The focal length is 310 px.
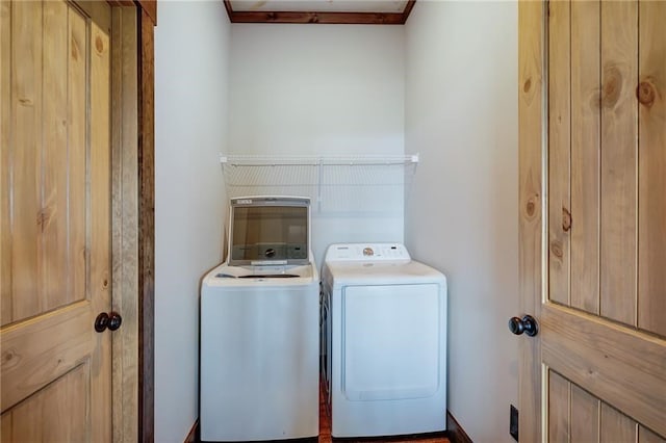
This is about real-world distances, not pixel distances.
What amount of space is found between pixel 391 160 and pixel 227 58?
146 cm

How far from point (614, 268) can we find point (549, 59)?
0.55 metres

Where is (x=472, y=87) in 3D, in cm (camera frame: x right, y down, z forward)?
(68, -65, 152)

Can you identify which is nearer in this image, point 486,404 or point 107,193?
point 107,193

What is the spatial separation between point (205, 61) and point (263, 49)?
820 mm

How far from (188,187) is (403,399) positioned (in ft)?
5.27

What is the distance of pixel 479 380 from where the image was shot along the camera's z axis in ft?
4.89

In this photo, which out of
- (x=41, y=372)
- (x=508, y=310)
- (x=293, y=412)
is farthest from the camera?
(x=293, y=412)

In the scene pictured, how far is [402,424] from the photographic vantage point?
1.74 meters

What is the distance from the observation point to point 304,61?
8.14ft

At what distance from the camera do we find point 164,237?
4.19 ft

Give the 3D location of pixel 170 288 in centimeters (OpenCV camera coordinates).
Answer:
(-69, 28, 133)

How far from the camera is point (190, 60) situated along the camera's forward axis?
158 cm

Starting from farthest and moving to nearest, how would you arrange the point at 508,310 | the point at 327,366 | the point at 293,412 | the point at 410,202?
1. the point at 410,202
2. the point at 327,366
3. the point at 293,412
4. the point at 508,310

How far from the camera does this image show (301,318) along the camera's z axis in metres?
1.65

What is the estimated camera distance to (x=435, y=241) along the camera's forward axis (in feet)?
6.44

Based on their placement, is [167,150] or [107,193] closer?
[107,193]

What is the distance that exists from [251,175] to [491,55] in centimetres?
175

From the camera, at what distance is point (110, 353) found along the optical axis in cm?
108

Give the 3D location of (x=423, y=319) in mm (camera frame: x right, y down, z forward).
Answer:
(497, 543, 1731)

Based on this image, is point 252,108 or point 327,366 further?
point 252,108

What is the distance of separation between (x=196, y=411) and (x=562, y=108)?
2036mm

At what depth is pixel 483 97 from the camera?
4.73ft
